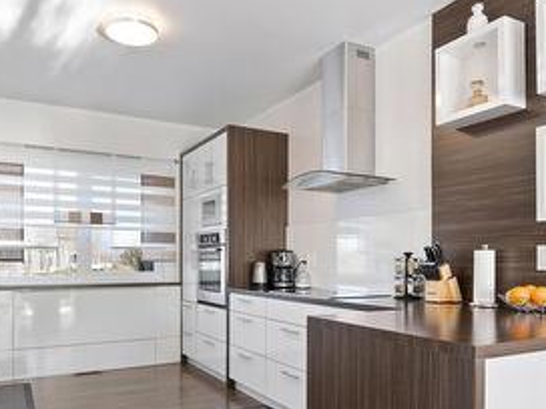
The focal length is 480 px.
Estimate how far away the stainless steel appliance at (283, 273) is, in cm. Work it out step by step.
Endpoints: (283, 249), (283, 290)
Actual size ~ 34.7 cm
Apparent size = 290 - 249 = 41 px
Distance = focal length * actual size / apparent size = 480 * 34.7 / 41 = 406.2 cm
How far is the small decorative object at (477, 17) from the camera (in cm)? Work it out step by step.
Endpoints: (476, 2), (476, 31)
Actual size ~ 13.8 cm
Apparent size = 31 - 2 = 29 px
Distance = focal length * actual size / apparent size = 480 * 13.8 / 29 = 228.4 cm
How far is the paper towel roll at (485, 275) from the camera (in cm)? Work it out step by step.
Endpoints: (485, 244), (483, 307)
Actual size ~ 29.2 cm
Apparent size = sqrt((485 - 483)**2 + (307 - 244)**2) = 63 px
Distance = focal length * actual size / apparent size = 480 * 29.2 / 63 = 222.5 cm
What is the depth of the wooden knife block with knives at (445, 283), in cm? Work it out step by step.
Endpoints: (443, 263), (443, 303)
Actual size ~ 20.2 cm
Apparent size = 303 - 263 = 40 px
Distance = focal length * actual size / apparent size = 480 * 20.2 / 40 = 242.4 cm
